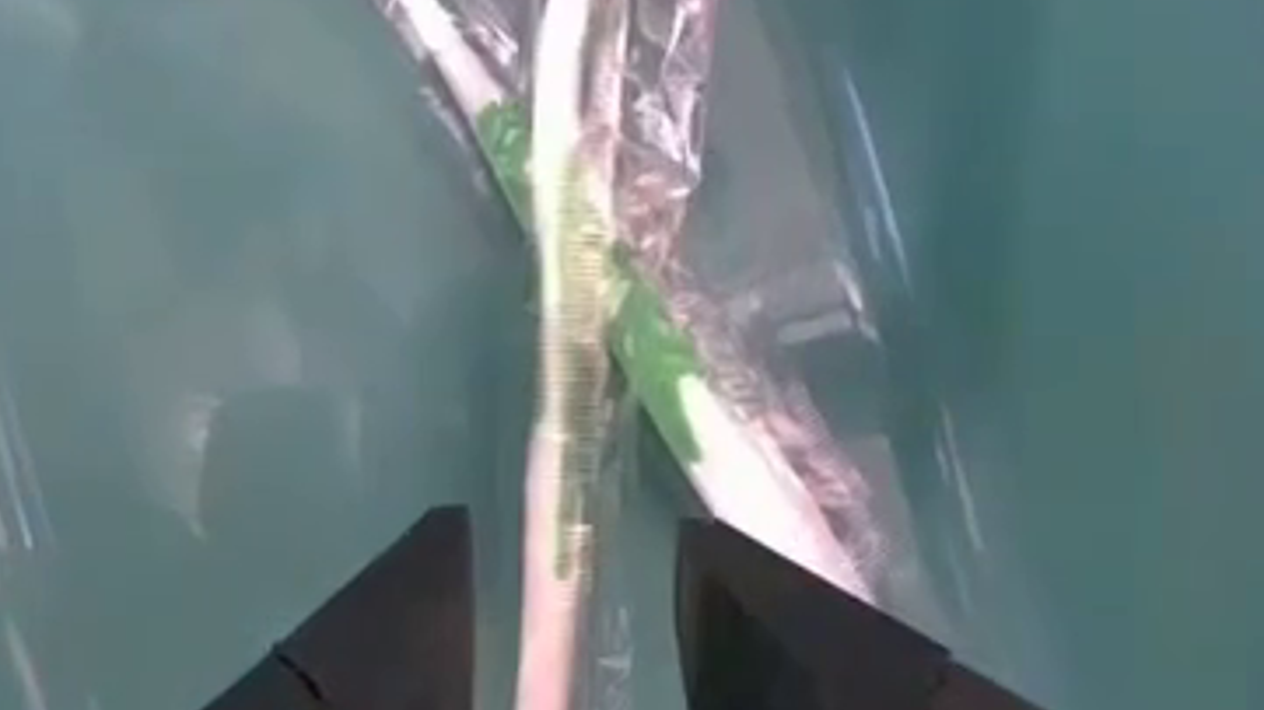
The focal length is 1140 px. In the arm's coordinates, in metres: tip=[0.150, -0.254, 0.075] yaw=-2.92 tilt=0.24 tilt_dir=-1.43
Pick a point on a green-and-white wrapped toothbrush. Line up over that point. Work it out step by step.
Green-and-white wrapped toothbrush: pixel (558, 424)
Where the gripper would land: (533, 442)
Gap right in the image ≈ 0.004 m
Gap up in the image ≈ 0.003 m
Image right, in the arm's axes = (cos(yaw), sin(yaw)) = (cos(-2.92), sin(-2.92)) = (-0.976, -0.220)
Image up, in the arm's axes = (-sin(yaw), cos(yaw)) = (0.220, -0.976)
Move = gap right * image right + gap up * image up = 0.004 * (-0.976, -0.220) + 0.003 * (0.220, -0.976) = (-0.003, -0.004) m
New position = tip + move = (0.150, -0.254) + (-0.003, -0.004) = (0.147, -0.258) m
Distance to move = sqrt((-0.003)^2 + (-0.004)^2) = 0.005 m
Lined up already (within 0.02 m)? 0.005 < 0.02, so yes
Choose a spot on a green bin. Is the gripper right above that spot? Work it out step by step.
Green bin: pixel (1027, 246)
Where the gripper would land: (533, 442)
Gap right in the image ≈ 0.062 m
Gap up in the image ≈ 0.029 m
Image right, in the arm's axes = (cos(yaw), sin(yaw)) = (cos(-2.92), sin(-2.92)) = (-0.976, -0.220)
Image up, in the arm's axes = (-sin(yaw), cos(yaw)) = (0.220, -0.976)
Move = gap right * image right + gap up * image up = 0.062 * (-0.976, -0.220) + 0.029 * (0.220, -0.976) = (-0.054, -0.042) m
New position = tip + move = (0.150, -0.254) + (-0.054, -0.042) = (0.096, -0.296) m
Distance to move = sqrt((-0.054)^2 + (-0.042)^2) = 0.068 m
Lined up (within 0.02 m)? 0.068 >= 0.02, so no
